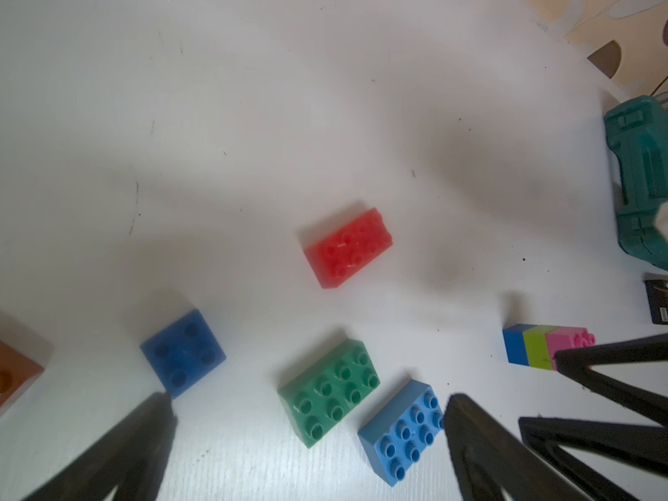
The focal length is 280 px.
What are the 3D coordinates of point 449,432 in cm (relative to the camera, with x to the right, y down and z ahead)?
(3.7, 5.6, 9.6)

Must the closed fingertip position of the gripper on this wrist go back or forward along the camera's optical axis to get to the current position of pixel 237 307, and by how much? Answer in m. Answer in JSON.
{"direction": "forward", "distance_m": 0.081}

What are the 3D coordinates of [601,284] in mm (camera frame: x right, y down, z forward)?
(373, 45, 429)

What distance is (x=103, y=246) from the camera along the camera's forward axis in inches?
5.66

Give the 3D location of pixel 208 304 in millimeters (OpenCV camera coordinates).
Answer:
(-78, 32, 167)

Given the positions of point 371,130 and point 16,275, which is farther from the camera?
point 371,130

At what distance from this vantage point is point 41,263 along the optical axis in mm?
129

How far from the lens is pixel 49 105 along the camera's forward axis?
0.458ft

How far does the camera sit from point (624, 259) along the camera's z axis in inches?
18.90

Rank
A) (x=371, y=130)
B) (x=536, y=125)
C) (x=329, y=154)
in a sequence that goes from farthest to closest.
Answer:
1. (x=536, y=125)
2. (x=371, y=130)
3. (x=329, y=154)

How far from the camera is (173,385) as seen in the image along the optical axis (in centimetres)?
13.3

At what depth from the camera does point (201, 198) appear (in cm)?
17.4

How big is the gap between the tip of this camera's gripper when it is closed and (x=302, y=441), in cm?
10.0

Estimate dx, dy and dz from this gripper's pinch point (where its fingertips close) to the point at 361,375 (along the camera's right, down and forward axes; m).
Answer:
(0.026, 0.030, 0.099)

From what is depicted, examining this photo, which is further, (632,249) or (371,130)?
(632,249)

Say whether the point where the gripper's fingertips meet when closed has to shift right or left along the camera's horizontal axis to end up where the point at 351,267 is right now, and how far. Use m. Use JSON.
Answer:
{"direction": "right", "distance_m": 0.020}

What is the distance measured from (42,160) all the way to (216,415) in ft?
0.536

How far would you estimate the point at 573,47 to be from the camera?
514 mm

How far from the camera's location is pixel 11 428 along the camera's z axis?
117 millimetres

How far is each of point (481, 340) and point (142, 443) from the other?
11.47 inches

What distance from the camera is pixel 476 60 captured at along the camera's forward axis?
359mm

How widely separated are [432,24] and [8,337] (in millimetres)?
436

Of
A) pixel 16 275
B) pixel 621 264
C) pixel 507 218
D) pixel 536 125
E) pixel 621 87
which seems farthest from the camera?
pixel 621 87

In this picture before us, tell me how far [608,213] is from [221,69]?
58.6 centimetres

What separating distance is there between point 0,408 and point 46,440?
0.092ft

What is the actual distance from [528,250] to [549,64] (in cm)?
30.5

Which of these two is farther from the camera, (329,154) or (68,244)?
(329,154)
